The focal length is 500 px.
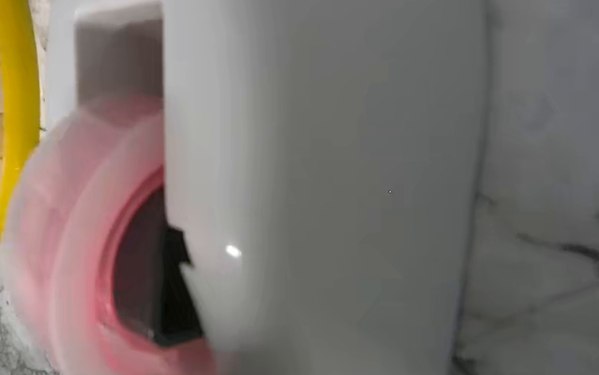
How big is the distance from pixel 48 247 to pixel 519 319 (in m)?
0.070

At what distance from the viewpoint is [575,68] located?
8.0 centimetres

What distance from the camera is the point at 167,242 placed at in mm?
64

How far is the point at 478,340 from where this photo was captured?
3.65 inches

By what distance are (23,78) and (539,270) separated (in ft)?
0.548

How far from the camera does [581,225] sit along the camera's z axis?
0.083m

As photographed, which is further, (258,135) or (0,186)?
(0,186)

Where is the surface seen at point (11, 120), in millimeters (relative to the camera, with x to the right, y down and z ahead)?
(-110, -24, 169)

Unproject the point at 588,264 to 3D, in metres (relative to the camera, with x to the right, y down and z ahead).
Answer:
(0.036, 0.009, 0.083)

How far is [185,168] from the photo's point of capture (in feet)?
0.195

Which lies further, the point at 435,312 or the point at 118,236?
the point at 435,312

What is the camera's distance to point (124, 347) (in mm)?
65

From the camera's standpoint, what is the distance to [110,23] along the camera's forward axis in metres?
0.068

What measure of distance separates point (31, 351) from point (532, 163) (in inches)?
8.59

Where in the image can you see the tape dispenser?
(341, 81)

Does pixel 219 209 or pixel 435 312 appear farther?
pixel 435 312

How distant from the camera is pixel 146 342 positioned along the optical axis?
66 millimetres
